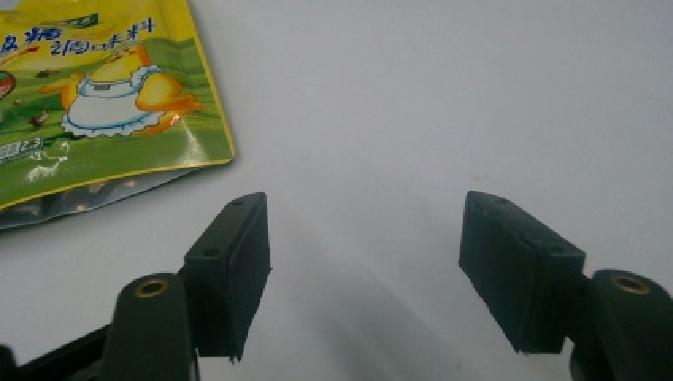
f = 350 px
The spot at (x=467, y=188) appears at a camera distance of 16.3 cm.
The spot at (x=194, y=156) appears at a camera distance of 16.0 cm.
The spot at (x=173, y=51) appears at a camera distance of 19.6 cm.
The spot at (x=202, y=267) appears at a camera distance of 6.7 cm.
